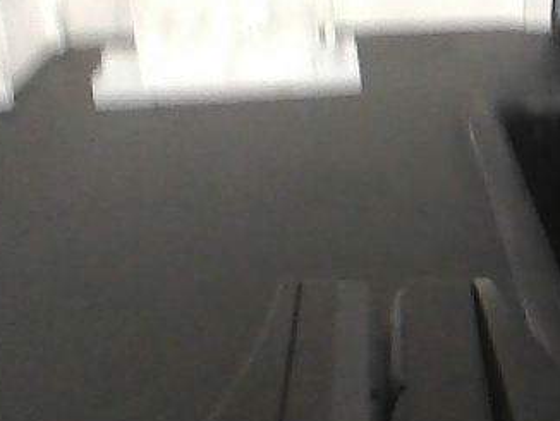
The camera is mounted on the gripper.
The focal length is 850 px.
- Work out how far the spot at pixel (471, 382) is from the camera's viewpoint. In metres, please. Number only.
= 0.096
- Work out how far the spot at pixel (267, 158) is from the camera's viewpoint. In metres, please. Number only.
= 0.586
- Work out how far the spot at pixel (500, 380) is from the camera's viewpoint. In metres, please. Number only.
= 0.093
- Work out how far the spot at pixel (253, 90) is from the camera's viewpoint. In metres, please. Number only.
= 0.694
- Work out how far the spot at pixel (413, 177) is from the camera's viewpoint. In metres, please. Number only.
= 0.537
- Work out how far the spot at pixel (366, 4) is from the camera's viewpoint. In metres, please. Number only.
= 0.811
